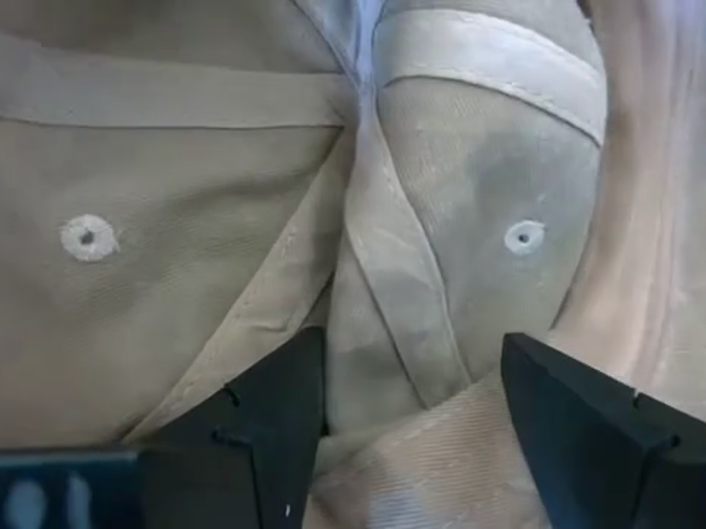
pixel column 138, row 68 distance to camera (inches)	4.7
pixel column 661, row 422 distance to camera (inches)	2.5
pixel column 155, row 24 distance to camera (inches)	4.7
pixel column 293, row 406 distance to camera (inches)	3.1
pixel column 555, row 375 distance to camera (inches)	3.2
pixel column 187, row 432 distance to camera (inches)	2.4
